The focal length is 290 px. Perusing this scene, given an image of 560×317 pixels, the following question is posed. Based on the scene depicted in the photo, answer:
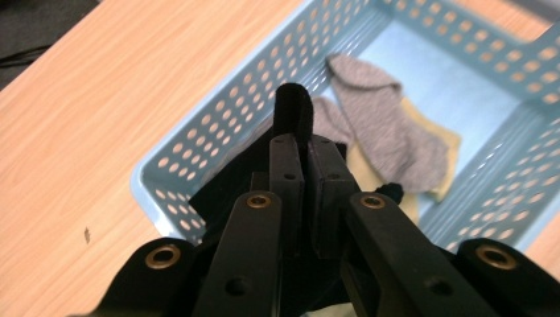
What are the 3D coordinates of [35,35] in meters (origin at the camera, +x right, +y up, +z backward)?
(-1.047, 0.529, -1.216)

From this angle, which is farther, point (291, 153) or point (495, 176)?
point (495, 176)

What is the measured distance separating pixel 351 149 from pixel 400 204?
0.204ft

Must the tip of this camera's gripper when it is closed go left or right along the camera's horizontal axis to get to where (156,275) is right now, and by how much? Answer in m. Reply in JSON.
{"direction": "left", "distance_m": 0.034}

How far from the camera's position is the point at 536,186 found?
18.5 centimetres

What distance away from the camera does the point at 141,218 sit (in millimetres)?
280

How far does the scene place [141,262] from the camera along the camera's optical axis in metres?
0.059

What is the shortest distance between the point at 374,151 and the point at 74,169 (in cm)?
30.6

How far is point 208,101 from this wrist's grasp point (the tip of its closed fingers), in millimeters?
122

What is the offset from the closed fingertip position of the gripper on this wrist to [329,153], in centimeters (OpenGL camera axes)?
(0.8, 0.4, 0.9)

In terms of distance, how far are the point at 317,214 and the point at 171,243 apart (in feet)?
0.140

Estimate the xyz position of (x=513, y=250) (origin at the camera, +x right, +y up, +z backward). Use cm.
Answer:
(5.0, -2.0, -6.1)

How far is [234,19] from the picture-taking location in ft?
1.059

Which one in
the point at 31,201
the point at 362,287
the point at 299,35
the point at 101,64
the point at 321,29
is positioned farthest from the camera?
the point at 101,64

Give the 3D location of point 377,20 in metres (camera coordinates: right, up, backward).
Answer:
(0.100, 0.143, -0.295)

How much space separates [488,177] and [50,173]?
1.413 ft

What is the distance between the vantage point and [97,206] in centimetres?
28.9

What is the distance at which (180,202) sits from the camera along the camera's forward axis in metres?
0.228

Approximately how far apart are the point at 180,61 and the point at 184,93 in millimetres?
40

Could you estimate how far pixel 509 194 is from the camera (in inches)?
8.13

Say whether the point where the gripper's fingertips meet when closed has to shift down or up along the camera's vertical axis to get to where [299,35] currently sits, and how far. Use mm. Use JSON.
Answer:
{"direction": "up", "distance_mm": 103}

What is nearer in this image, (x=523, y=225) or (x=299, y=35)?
(x=523, y=225)

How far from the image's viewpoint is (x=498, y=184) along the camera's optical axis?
0.232m

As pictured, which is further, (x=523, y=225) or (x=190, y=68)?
(x=190, y=68)

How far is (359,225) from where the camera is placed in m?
0.070

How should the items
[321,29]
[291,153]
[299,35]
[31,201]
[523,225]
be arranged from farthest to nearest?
[31,201]
[321,29]
[299,35]
[523,225]
[291,153]

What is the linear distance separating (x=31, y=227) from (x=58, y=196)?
0.134 ft
